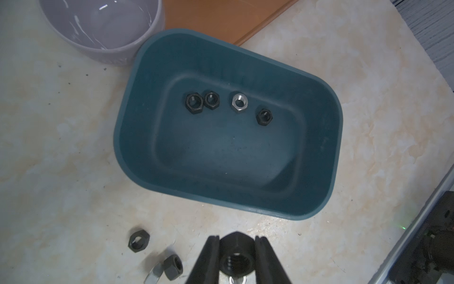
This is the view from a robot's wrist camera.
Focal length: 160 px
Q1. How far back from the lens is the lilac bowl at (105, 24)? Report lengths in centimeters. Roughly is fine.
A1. approx. 20 cm

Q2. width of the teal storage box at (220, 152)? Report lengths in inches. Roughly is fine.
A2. approx. 6 in

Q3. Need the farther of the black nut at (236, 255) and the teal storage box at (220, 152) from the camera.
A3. the teal storage box

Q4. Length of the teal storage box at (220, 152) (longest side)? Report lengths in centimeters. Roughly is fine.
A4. approx. 24 cm

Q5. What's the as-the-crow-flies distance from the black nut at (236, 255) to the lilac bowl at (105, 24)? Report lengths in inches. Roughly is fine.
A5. approx. 11 in

